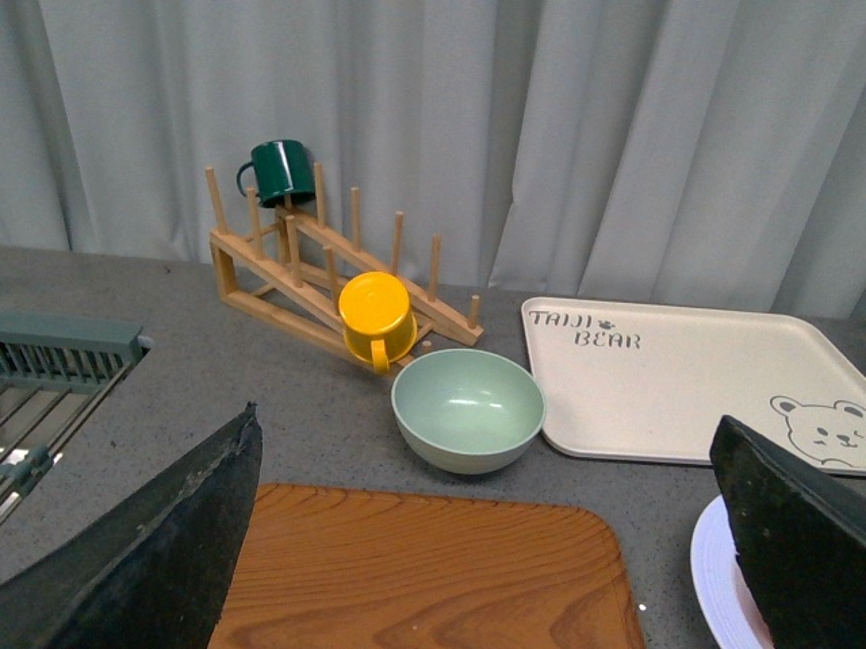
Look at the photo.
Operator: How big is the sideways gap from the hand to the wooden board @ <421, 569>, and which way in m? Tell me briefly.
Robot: About 0.018 meters left.
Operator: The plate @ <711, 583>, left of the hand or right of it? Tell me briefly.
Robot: Right, as far as I can tell.
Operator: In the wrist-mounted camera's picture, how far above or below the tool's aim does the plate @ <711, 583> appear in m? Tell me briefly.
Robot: Go 0.269 meters down.
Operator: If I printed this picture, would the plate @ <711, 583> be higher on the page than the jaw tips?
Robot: No.
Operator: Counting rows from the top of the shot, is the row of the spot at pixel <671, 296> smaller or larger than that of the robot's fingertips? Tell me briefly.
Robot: The row number is smaller for the spot at pixel <671, 296>.
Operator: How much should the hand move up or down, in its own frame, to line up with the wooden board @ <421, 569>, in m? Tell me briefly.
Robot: Move 0.273 meters down.
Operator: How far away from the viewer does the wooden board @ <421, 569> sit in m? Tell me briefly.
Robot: It's about 0.386 meters away.
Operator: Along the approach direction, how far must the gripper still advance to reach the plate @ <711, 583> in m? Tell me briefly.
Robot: Around 0.155 meters forward.
